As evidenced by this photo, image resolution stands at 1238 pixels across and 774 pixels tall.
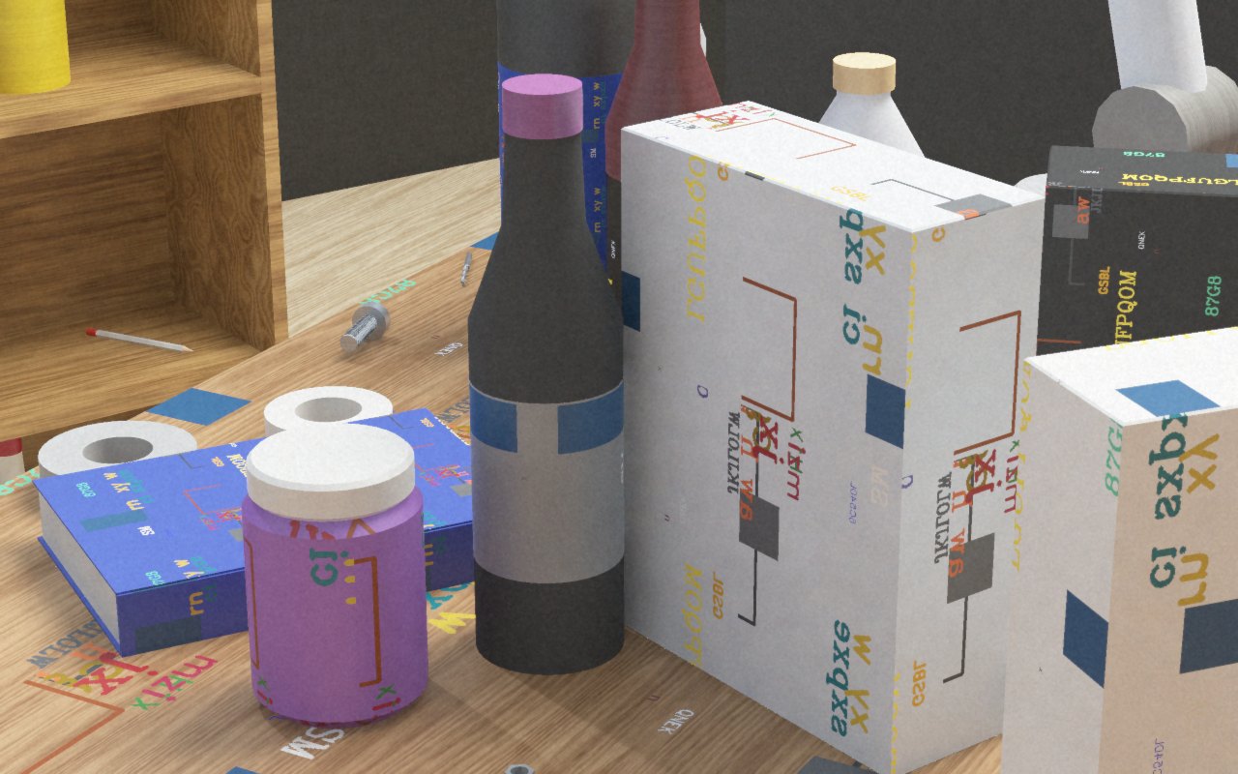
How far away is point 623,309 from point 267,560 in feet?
0.559

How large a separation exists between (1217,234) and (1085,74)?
0.620 m

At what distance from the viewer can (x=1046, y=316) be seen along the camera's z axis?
110.0cm

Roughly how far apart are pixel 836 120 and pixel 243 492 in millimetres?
344

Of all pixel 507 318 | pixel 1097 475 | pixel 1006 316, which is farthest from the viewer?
pixel 507 318

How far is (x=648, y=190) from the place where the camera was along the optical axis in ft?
3.251

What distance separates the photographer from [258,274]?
2.553 meters

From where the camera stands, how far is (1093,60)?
167.1 cm

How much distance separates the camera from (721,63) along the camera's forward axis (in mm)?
4483

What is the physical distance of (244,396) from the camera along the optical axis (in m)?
1.311

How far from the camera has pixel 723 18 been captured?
4.458 meters

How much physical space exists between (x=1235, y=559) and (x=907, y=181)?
0.206 metres

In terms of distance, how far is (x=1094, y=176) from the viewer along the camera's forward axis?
43.00 inches

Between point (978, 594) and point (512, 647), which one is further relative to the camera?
point (512, 647)

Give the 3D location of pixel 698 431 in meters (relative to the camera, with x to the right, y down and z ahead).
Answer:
(0.030, 0.017, 1.000)

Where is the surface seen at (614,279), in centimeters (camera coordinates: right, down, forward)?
(-0.2, -5.3, 128.0)
